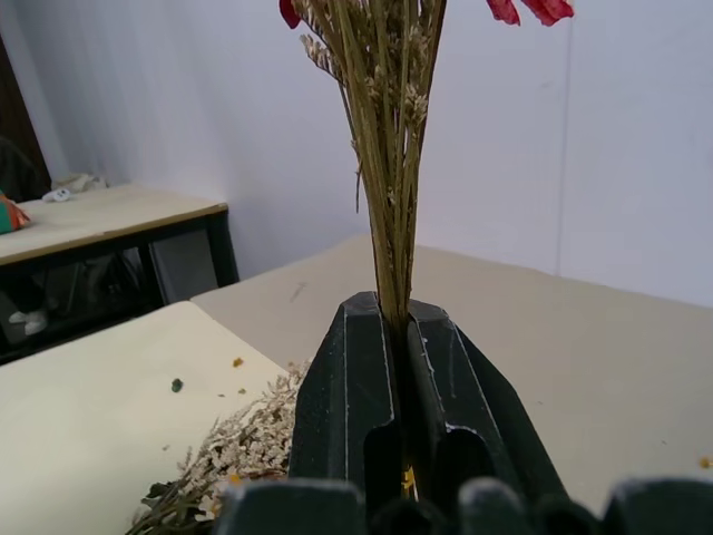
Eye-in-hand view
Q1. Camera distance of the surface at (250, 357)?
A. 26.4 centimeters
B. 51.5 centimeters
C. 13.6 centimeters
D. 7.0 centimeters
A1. B

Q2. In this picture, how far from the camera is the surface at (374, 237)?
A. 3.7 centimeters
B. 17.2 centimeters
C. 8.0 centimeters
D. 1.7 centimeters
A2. C

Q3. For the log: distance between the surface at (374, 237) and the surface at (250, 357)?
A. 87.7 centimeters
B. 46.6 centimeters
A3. B

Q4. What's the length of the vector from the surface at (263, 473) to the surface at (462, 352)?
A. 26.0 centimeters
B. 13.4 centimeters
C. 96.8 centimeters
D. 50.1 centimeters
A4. A

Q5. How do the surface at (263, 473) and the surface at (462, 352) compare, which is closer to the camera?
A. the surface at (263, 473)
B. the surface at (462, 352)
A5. B

